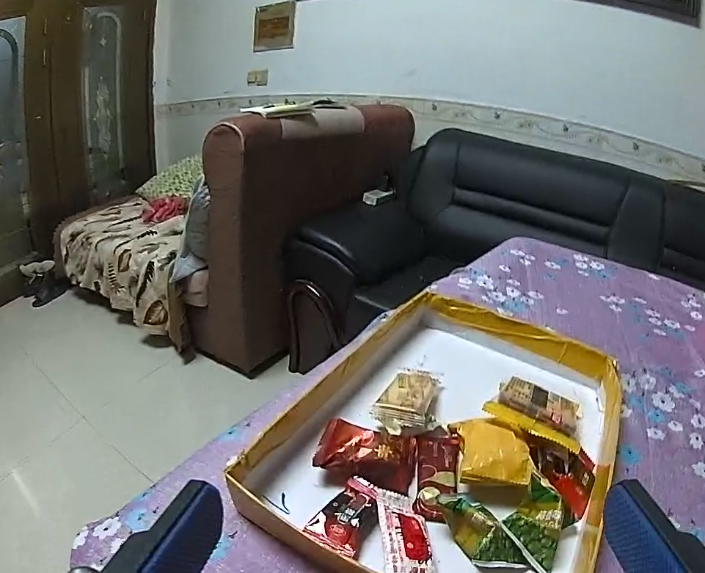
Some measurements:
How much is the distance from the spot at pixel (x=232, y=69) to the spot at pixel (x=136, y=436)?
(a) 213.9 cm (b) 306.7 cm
a
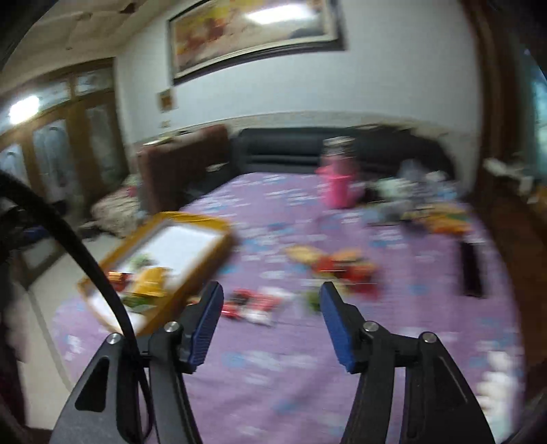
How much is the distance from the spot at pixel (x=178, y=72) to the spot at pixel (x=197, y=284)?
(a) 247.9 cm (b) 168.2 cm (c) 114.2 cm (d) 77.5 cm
a
